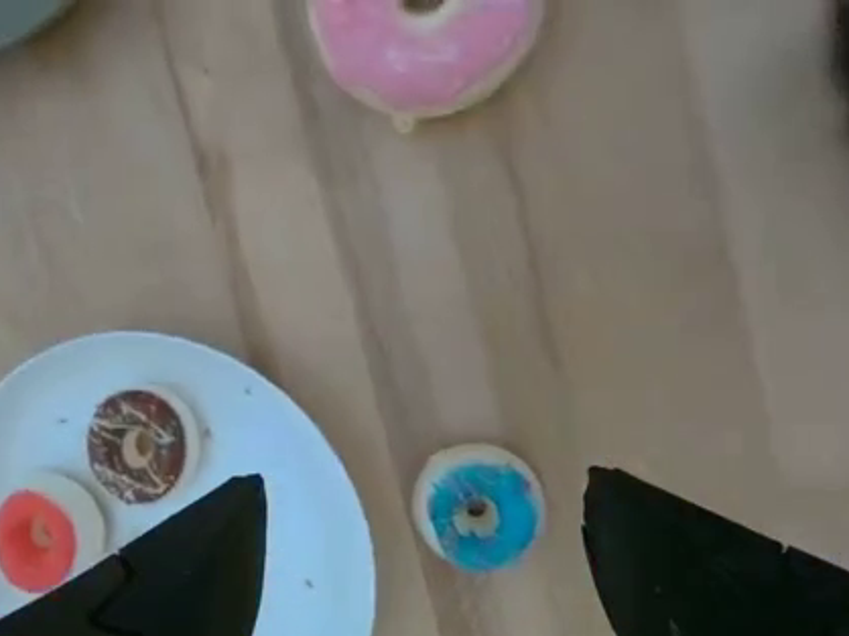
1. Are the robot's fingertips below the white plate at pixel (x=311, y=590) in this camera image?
No.
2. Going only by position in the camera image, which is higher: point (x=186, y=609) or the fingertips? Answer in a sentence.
The fingertips are higher in the camera image.
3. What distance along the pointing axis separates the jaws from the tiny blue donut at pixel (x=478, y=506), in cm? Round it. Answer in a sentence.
It's 12 centimetres.
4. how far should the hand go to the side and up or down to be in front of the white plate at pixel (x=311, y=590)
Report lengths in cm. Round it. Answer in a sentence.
Slide 3 centimetres left and 12 centimetres down.
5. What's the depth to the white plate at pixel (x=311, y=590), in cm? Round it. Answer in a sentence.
Its depth is about 27 centimetres.
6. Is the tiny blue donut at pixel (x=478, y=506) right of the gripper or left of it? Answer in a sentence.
The answer is right.
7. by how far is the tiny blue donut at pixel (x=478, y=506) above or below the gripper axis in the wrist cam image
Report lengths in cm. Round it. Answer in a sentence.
Jog 8 centimetres down.
